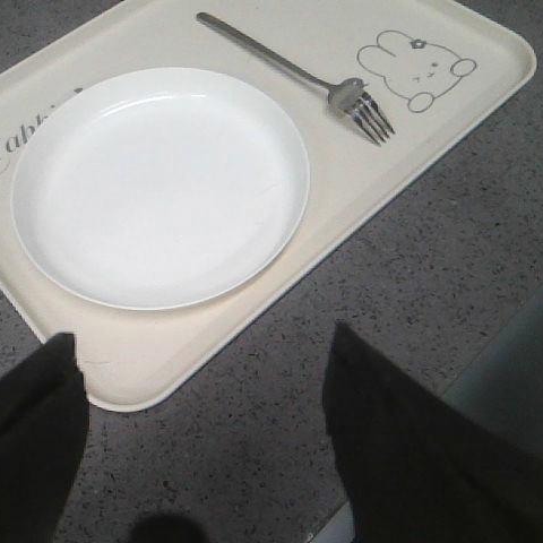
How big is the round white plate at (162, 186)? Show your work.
Real span: about 18.3 cm
Edge pixels: (13, 188), (308, 188)
Span in pixels = 308 - 13 = 295 px
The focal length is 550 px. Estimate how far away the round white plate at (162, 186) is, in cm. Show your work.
Depth = focal length * real span / span in pixels = 550 * 18.3 / 295 = 34.1 cm
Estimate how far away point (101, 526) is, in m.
0.26
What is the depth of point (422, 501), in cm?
7.9
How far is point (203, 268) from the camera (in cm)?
32.5
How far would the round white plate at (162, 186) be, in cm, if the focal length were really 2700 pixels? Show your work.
Depth = focal length * real span / span in pixels = 2700 * 18.3 / 295 = 167.5 cm
